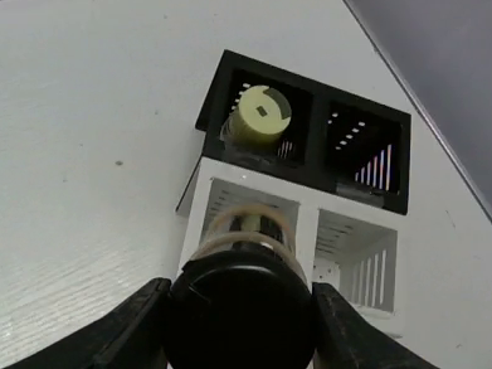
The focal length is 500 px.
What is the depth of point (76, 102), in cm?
50.9
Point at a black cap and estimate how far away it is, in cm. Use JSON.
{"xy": [239, 330], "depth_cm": 12.8}
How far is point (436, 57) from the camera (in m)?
0.67
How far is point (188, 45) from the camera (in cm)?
57.6
